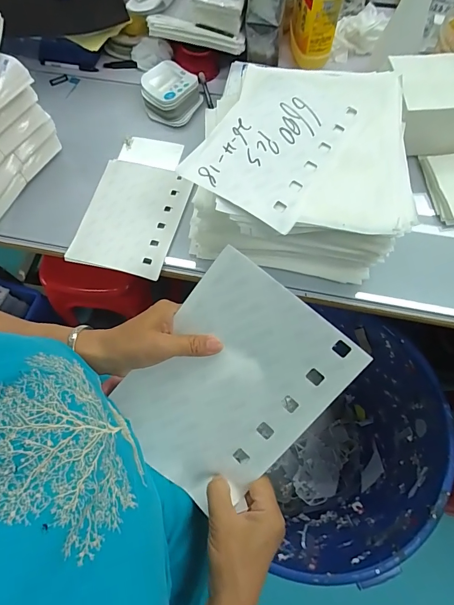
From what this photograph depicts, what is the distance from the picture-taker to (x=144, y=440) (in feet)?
1.197

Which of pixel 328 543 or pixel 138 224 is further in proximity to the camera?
pixel 328 543

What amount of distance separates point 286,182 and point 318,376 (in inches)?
9.75

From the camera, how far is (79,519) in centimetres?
22.1

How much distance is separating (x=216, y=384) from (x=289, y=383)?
73mm

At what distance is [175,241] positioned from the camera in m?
0.609

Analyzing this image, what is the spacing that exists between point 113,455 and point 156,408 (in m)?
0.090

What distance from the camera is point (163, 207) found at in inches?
25.50

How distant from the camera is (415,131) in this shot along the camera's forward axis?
0.619 m

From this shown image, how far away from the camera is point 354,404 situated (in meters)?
1.085

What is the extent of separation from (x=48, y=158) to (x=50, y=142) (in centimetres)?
3.0

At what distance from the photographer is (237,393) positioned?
0.361m

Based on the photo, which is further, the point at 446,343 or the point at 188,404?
the point at 446,343

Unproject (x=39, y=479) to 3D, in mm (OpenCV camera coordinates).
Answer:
(-116, 109, 222)

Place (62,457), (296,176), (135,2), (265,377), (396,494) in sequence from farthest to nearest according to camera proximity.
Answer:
1. (396,494)
2. (135,2)
3. (296,176)
4. (265,377)
5. (62,457)

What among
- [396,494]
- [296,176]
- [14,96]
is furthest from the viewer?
[396,494]

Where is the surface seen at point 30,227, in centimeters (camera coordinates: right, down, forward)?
(-35.4, -13.5, 64.3)

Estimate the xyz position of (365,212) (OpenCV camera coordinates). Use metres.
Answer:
(0.169, -0.110, 0.440)

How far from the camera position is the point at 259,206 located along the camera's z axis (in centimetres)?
44.2

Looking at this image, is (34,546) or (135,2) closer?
(34,546)

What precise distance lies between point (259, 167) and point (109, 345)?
28.9 cm

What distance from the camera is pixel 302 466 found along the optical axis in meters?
1.030

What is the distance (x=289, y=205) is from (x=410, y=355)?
48.7 cm
